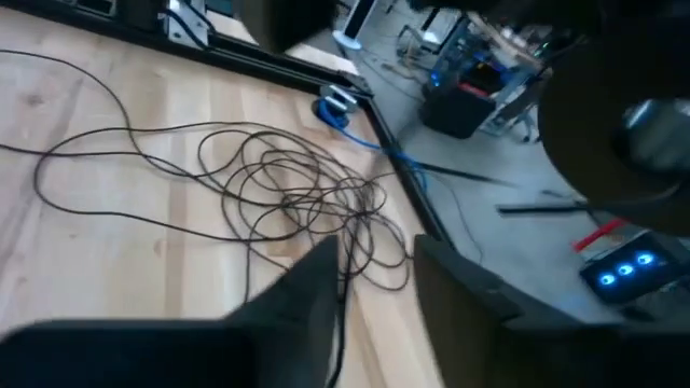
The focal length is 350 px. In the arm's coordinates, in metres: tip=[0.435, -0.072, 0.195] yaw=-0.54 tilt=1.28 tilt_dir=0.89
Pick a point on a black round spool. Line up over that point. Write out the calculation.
Black round spool: pixel (629, 69)
Spot straight below the gripper: below the image
Offset right in the image ≈ 0.052 m
Offset up in the image ≈ 0.034 m
Image right, in the arm's axes = (cos(yaw), sin(yaw)) = (cos(-0.54), sin(-0.54)) = (0.858, -0.514)
Image up, in the arm's axes = (-sin(yaw), cos(yaw)) = (0.514, 0.858)
Move = offset right × image right + offset up × image up = 0.052 × (0.858, -0.514) + 0.034 × (0.514, 0.858) = (0.062, 0.002) m
New position = tip + move = (0.435, -0.072) + (0.062, 0.002) = (0.497, -0.070) m
Length of the move = √(0.062² + 0.002²) = 0.062 m
Lined up before moving (within 0.02 m)? 0.062 ≥ 0.02, so no
